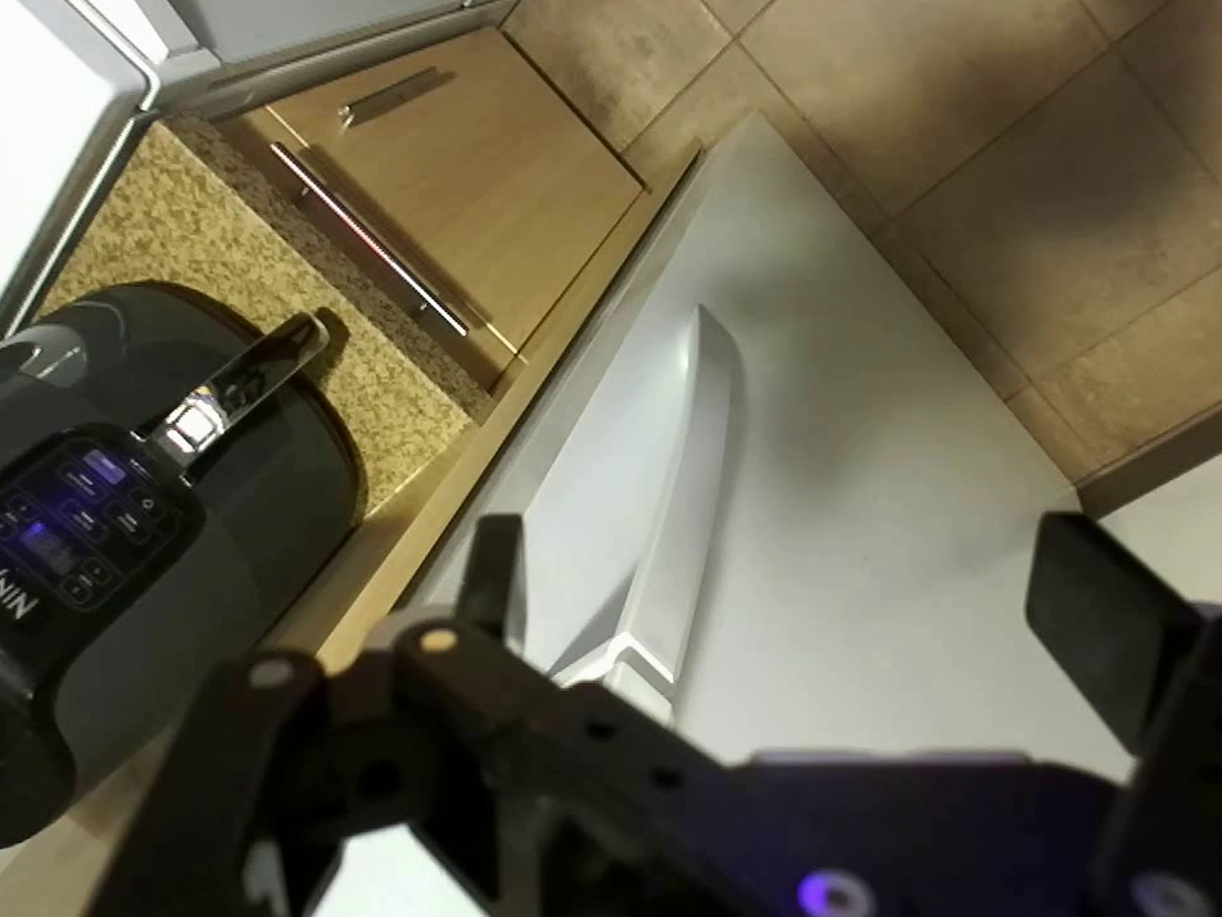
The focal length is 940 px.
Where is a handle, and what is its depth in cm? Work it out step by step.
Location: (315, 186)
Edge pixels: (270, 145), (468, 332)
Apparent span = √((468 − 270)² + (332 − 145)²) = 272 px
Actual span ≈ 21.2 cm
Depth = focal length × actual span / apparent span = 940 × 21.2 / 272 = 73.3 cm
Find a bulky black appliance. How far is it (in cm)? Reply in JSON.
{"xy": [64, 536], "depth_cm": 51.6}
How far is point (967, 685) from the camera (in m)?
0.71
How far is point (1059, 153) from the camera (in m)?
1.28
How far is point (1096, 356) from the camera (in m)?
1.38
